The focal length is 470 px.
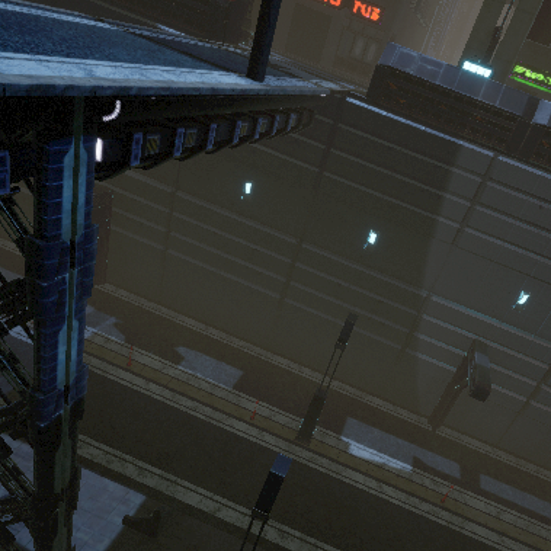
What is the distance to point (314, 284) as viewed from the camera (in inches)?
814

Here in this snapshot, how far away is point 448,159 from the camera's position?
17009 millimetres

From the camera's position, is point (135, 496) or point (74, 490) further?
point (135, 496)

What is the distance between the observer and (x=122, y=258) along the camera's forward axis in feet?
79.2

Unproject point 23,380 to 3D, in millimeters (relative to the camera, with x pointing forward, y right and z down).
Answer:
(8868, -4428, 1943)

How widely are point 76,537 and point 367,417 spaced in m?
12.0

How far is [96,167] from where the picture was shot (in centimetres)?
859

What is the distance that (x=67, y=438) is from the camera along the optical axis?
387 inches

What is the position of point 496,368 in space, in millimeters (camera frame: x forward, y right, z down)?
(18953, 9711, 4101)

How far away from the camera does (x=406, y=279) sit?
760 inches

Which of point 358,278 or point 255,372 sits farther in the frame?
point 255,372

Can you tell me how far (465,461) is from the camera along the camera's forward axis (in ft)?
62.4

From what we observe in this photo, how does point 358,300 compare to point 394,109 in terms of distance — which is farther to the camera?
point 358,300

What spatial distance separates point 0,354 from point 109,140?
4219 mm

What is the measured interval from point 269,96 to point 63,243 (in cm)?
713

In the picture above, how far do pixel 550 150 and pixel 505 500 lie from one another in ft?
45.8

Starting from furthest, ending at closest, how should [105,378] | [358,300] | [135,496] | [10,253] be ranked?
1. [10,253]
2. [358,300]
3. [105,378]
4. [135,496]

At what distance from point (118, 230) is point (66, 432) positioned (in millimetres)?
14936

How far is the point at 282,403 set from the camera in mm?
19781

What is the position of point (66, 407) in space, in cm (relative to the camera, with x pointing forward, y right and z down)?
(946, -400, 264)

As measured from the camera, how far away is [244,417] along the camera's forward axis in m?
18.5

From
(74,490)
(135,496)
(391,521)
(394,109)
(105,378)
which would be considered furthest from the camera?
(105,378)

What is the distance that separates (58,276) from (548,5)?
25.5 metres
